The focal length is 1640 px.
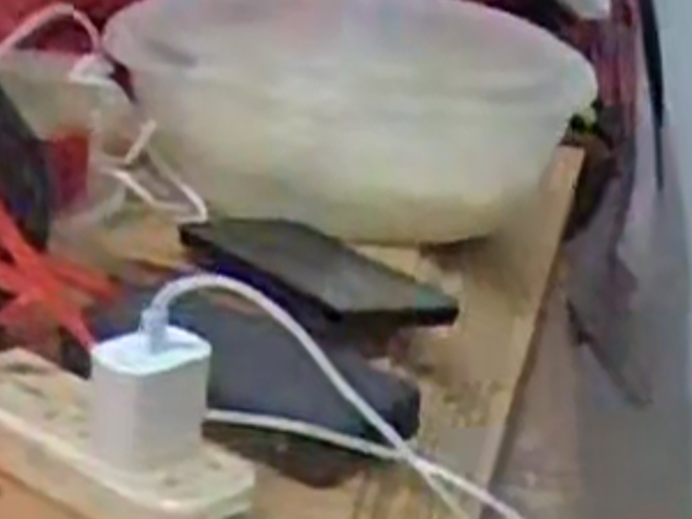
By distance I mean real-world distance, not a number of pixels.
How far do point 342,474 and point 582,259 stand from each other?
2.918 feet

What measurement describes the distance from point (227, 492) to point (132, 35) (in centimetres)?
40.2

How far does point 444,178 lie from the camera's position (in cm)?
98.0

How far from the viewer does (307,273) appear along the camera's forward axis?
94.7 centimetres

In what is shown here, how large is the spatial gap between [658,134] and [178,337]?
0.953 meters

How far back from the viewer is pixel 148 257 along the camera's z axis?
879 millimetres

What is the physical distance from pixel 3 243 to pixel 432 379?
0.239 metres

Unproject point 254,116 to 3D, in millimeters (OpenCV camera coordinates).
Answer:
(-51, -80, 924)

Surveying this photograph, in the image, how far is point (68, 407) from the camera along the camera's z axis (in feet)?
2.142

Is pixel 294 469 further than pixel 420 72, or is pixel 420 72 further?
pixel 420 72

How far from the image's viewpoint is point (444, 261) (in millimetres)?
1040

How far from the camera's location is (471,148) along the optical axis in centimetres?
97.5

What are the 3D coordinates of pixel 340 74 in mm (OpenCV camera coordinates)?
(-3, -105, 943)

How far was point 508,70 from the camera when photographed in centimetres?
99.1

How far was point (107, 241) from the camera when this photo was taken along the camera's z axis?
0.861 metres

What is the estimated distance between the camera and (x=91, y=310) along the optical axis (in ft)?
2.326

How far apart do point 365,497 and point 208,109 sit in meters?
0.306

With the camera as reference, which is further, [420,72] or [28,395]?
[420,72]

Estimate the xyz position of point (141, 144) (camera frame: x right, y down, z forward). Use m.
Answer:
(-0.114, -0.064, 0.922)

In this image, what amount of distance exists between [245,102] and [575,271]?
2.292ft
